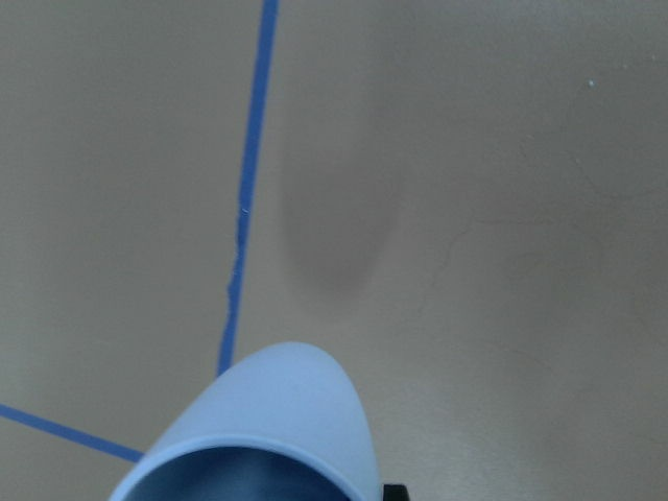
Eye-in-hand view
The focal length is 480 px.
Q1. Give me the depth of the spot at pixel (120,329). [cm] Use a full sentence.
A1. The camera is separated from the spot at pixel (120,329) by 35.5 cm.

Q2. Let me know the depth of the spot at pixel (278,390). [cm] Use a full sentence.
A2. Looking through the camera, the spot at pixel (278,390) is about 14.5 cm away.

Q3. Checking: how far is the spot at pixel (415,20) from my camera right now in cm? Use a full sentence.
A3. As far as I can tell, the spot at pixel (415,20) is 27.6 cm from the camera.

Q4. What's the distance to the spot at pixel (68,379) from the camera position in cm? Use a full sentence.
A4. Along the camera's viewing axis, the spot at pixel (68,379) is 37.4 cm out.

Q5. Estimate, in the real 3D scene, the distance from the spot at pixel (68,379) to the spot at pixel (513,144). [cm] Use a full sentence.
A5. Measured point to point, the spot at pixel (68,379) and the spot at pixel (513,144) are 36.2 cm apart.

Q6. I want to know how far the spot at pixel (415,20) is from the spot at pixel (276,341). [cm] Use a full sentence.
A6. distance from the spot at pixel (415,20) to the spot at pixel (276,341) is roughly 21.7 cm

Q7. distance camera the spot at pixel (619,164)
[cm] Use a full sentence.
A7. Seen from the camera, the spot at pixel (619,164) lies at a depth of 25.8 cm.

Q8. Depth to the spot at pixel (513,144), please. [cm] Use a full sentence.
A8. Along the camera's viewing axis, the spot at pixel (513,144) is 27.1 cm out.

